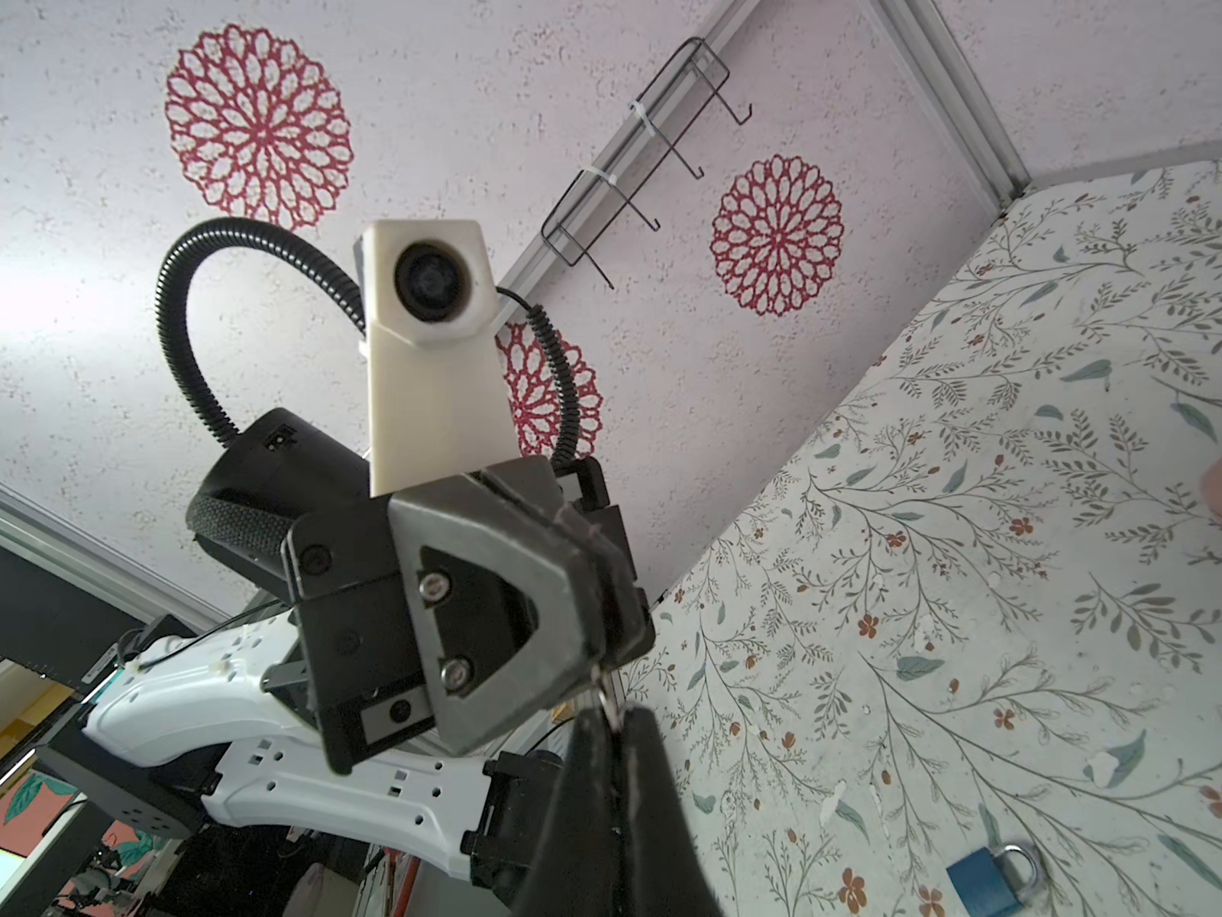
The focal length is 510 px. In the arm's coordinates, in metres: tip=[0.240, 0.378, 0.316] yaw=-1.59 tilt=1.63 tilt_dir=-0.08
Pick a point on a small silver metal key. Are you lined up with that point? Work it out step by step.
Small silver metal key: pixel (607, 701)
Going straight down, the gripper lands at: (612, 739)
Gap right in the image ~ 0.005 m
Gap up in the image ~ 0.000 m
Image right, in the arm's axes = (cos(yaw), sin(yaw)) = (cos(-1.59), sin(-1.59)) = (-0.019, -1.000)
Image up, in the arm's axes = (-sin(yaw), cos(yaw)) = (1.000, -0.019)
Move = gap right * image right + gap up * image up = 0.005 * (-0.019, -1.000) + 0.000 * (1.000, -0.019) = (0.000, -0.005) m
Target = tip + move = (0.240, 0.378) + (0.000, -0.005) = (0.240, 0.373) m
Length of the move = sqrt(0.000**2 + (-0.005)**2) = 0.005 m
Lined up (within 0.02 m)? 0.005 < 0.02, so yes
